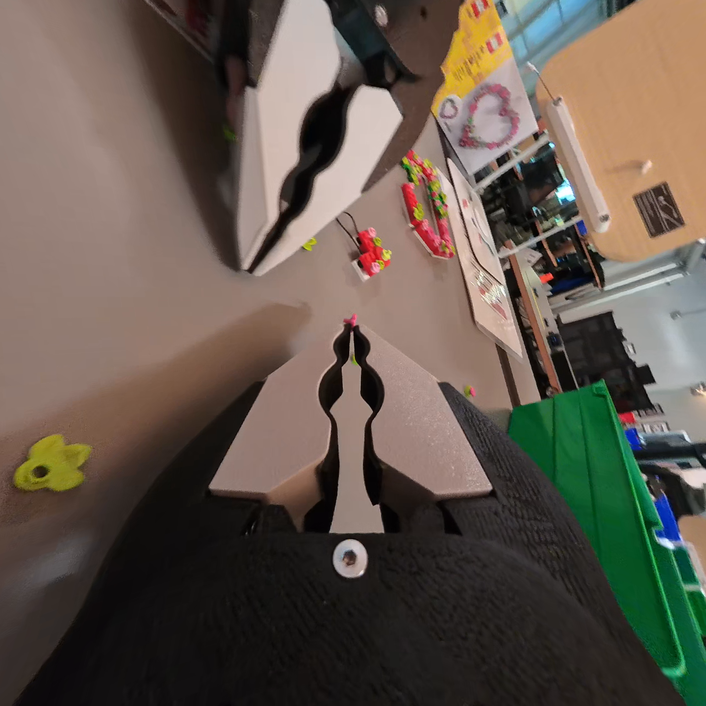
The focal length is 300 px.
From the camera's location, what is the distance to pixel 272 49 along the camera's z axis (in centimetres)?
10.4

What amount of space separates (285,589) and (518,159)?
664 mm

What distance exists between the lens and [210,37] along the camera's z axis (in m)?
0.18

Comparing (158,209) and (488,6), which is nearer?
(158,209)

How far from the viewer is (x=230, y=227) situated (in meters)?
0.15

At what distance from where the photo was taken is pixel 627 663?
4.2cm

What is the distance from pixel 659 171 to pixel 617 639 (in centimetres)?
62.3

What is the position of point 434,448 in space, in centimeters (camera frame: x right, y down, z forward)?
(2.0, 2.4, 7.4)

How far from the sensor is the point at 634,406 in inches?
103.72

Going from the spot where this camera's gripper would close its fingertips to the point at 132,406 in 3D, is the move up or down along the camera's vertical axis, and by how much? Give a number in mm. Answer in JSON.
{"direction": "down", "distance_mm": 31}

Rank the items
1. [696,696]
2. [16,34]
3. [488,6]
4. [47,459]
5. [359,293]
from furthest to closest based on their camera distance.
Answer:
[488,6] → [696,696] → [359,293] → [16,34] → [47,459]

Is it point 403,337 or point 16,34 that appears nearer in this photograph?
point 16,34

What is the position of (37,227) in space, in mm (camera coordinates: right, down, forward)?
(-100, -40, 94)

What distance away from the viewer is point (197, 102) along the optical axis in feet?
0.52

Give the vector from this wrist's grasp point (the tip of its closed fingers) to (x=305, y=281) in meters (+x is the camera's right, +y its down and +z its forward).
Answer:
(-0.028, -0.029, 0.024)

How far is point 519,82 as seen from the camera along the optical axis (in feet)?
1.70

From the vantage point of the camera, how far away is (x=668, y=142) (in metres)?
0.41

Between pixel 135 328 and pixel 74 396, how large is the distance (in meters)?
0.03

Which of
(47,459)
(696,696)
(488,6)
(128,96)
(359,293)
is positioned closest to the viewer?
(47,459)

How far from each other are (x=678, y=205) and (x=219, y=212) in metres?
0.61

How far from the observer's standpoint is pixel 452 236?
0.43m

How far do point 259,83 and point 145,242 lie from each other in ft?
0.24

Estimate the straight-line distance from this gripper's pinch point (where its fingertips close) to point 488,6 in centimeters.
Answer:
63.4

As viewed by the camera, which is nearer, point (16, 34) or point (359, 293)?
point (16, 34)

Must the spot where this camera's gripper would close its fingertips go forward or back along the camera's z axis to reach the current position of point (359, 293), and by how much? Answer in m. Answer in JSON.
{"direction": "forward", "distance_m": 0.063}

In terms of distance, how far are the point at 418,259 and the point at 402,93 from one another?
184 millimetres

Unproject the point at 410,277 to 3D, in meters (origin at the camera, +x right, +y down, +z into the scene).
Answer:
(0.056, -0.073, 0.286)
